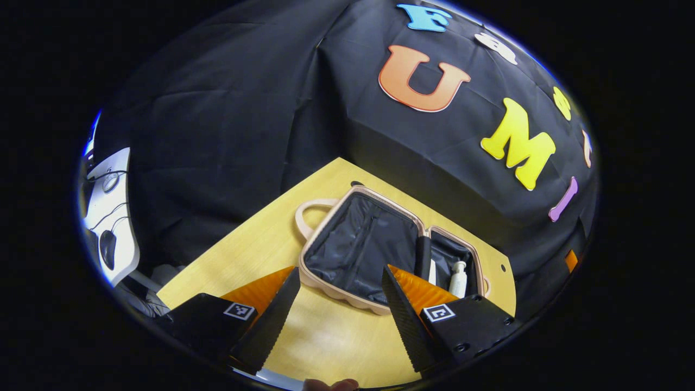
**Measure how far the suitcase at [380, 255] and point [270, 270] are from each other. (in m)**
Roughly 0.195 m.

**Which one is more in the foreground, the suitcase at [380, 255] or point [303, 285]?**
That's point [303, 285].

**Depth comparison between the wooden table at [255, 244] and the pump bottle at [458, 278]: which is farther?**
The pump bottle is the more distant one.

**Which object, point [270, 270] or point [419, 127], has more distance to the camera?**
Point [419, 127].

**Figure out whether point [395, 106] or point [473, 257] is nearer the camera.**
Point [473, 257] is the nearer one.

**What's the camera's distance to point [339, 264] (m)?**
Looks like 0.248 m.

